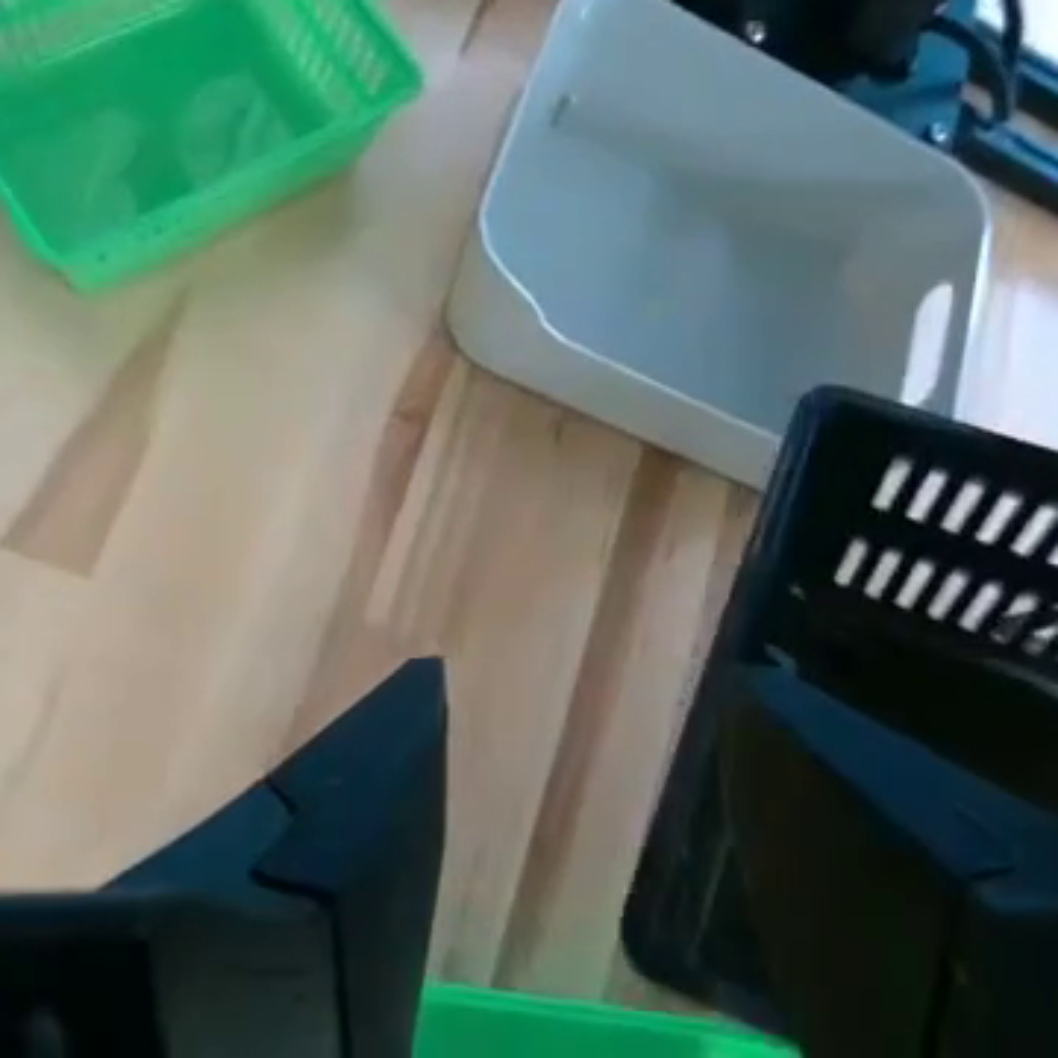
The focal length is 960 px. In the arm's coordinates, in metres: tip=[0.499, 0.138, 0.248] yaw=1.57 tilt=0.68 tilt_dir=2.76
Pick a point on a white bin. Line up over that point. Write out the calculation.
White bin: at (727, 251)
Going straight down, the gripper lands at: (325, 762)
Offset right in the picture ≈ 0.174 m
Offset up in the picture ≈ 0.235 m
Picture right, in the arm's axes = (cos(yaw), sin(yaw)) = (cos(1.57), sin(1.57)) = (0.001, 1.000)
Picture up, in the arm's axes = (-sin(yaw), cos(yaw)) = (-1.000, 0.001)
Move = offset right * picture right + offset up * picture up = 0.174 * (0.001, 1.000) + 0.235 * (-1.000, 0.001) = (-0.235, 0.174) m
Goal = tip + move = (0.499, 0.138) + (-0.235, 0.174) = (0.264, 0.312) m
Length of the move = sqrt((-0.235)^2 + 0.174^2) = 0.292 m
Lined up to begin with (within 0.02 m)? 0.292 >= 0.02, so no
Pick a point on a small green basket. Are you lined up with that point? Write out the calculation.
Small green basket: at (145, 116)
Going straight down, the gripper lands at: (325, 762)
Offset right in the picture ≈ -0.084 m
Offset up in the picture ≈ 0.245 m
Picture right, in the arm's axes = (cos(yaw), sin(yaw)) = (cos(1.57), sin(1.57)) = (0.001, 1.000)
Picture up, in the arm's axes = (-sin(yaw), cos(yaw)) = (-1.000, 0.001)
Move = offset right * picture right + offset up * picture up = -0.084 * (0.001, 1.000) + 0.245 * (-1.000, 0.001) = (-0.245, -0.084) m
Goal = tip + move = (0.499, 0.138) + (-0.245, -0.084) = (0.254, 0.054) m
Length of the move = sqrt((-0.245)^2 + (-0.084)^2) = 0.259 m
Lined up (within 0.02 m)? 0.259 >= 0.02, so no
